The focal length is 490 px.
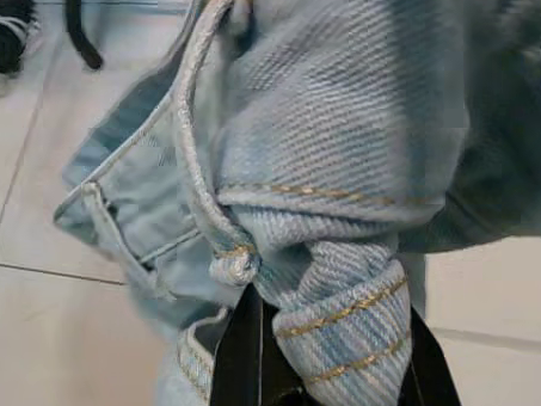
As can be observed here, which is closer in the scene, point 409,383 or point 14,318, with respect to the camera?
point 409,383

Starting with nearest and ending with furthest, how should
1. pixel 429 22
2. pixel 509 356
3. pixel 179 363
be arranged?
pixel 429 22 → pixel 179 363 → pixel 509 356

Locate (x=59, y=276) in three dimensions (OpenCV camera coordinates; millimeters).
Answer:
(-357, 123, 819)

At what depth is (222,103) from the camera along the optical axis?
7.5 cm

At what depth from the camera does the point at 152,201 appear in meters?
0.14

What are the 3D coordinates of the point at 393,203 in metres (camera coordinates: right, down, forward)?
(0.017, 0.000, 0.066)

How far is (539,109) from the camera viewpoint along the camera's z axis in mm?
81

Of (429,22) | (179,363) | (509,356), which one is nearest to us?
(429,22)

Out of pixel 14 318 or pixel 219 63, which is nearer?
pixel 219 63

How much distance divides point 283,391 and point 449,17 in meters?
0.06

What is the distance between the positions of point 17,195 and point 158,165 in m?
0.85

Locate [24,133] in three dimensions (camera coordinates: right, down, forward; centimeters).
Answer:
(-46.3, -13.2, 89.9)

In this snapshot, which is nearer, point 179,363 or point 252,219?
point 252,219

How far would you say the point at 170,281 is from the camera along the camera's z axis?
15.3 cm

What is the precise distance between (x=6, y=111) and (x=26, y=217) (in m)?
0.23

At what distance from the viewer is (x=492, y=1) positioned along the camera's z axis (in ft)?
0.22

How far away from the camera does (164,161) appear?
0.447 ft

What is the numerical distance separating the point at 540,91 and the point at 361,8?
36 millimetres

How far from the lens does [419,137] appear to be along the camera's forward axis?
0.07 metres

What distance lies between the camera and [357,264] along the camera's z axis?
64 millimetres

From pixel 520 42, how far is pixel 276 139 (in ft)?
0.13

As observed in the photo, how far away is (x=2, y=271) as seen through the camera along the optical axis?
2.754ft
